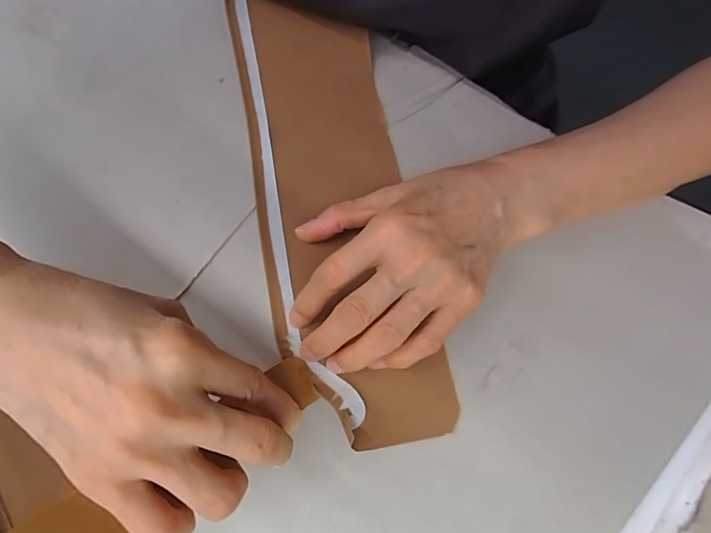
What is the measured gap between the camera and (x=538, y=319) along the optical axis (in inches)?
9.92

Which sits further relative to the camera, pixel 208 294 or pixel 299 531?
pixel 208 294

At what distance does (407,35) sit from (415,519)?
340 millimetres

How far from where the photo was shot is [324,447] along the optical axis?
8.70 inches

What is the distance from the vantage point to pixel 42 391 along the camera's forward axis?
14.1cm

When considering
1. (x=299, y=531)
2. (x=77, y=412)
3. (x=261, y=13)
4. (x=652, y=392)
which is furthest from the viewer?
(x=261, y=13)

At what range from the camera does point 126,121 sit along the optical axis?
0.313 m

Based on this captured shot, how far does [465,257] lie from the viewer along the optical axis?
220 millimetres

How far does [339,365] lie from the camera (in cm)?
23.0

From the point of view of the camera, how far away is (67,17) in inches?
13.85

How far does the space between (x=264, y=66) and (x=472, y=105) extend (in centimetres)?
15.5

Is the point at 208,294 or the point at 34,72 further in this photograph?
the point at 34,72

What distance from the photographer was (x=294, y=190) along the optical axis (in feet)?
0.937

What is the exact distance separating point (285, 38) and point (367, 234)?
0.186 metres

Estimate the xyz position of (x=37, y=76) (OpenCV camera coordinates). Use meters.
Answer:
(-0.259, -0.153, 0.328)

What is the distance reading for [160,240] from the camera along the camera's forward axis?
0.273 metres

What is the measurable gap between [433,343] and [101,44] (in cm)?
35.7

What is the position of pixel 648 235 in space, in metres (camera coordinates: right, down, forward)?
(0.184, -0.018, 0.273)

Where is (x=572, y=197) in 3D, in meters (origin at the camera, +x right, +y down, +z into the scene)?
(0.123, -0.039, 0.247)

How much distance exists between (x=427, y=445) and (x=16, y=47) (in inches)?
17.29

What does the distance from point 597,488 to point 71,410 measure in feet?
0.818

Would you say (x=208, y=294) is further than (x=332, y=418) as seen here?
Yes

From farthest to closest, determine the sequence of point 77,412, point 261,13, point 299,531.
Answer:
1. point 261,13
2. point 299,531
3. point 77,412
